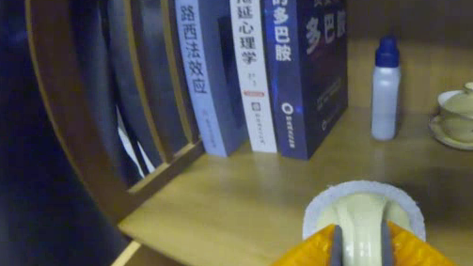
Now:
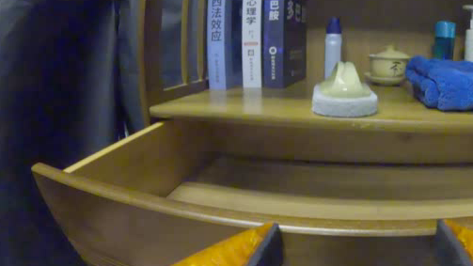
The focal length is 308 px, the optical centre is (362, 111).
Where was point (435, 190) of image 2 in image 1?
out of view
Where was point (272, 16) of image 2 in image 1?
[280, 53]
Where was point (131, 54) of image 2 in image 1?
[126, 72]
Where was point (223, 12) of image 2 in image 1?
[202, 47]
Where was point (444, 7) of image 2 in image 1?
out of view
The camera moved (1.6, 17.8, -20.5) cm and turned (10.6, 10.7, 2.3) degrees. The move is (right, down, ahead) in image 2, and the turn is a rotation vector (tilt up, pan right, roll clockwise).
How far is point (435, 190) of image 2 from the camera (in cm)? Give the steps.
In image 1: out of view, so can't triangulate
Depth by eye ≈ 40.6 cm
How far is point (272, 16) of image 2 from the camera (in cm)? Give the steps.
In image 1: (280, 53)
Lens distortion: too large to triangulate
Depth by eye ≈ 48.9 cm
